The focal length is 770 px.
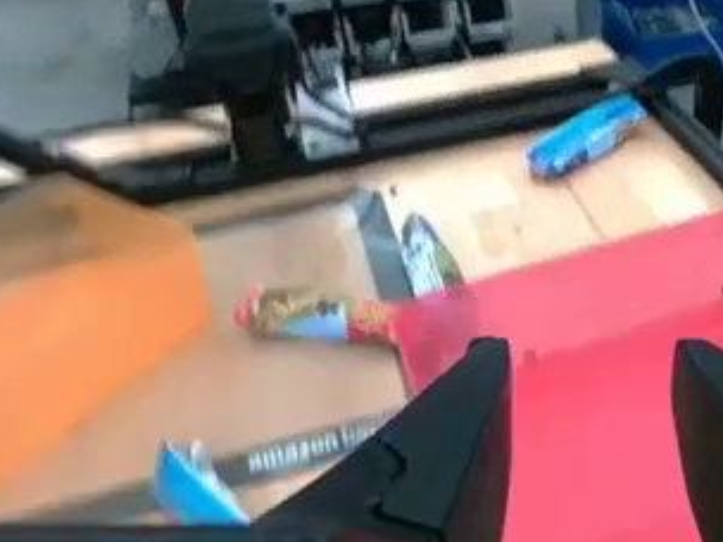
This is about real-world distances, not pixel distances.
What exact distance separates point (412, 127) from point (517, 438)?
37.8 centimetres

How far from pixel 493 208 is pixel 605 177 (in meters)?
0.103

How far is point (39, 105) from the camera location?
10.037 feet

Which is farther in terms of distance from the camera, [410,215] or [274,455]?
[410,215]

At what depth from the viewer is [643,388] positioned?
450 mm

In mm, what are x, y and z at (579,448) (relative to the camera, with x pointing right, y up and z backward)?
(124, -101, -427)

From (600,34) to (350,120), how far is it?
2249 mm

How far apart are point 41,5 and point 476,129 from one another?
3932 millimetres

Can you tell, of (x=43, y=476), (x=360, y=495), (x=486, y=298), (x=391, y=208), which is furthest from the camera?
(x=391, y=208)

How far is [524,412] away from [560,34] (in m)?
2.721

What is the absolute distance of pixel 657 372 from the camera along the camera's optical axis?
0.457 m

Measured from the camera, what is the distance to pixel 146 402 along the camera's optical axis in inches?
20.89

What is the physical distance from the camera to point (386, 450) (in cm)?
7.2

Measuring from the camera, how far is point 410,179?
2.260 ft

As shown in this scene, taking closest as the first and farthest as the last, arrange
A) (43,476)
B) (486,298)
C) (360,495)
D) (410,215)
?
(360,495)
(486,298)
(43,476)
(410,215)

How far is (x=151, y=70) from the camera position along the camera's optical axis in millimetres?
2880

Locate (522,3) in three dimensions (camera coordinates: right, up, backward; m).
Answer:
(0.689, 1.155, -3.206)

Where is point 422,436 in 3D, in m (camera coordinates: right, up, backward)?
(0.006, -0.016, -0.074)

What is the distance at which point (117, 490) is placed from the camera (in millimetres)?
477

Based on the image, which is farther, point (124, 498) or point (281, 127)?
point (281, 127)

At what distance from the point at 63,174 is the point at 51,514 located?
10.97 inches

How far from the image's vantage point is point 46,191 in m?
0.640

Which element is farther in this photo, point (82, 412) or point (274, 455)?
point (82, 412)
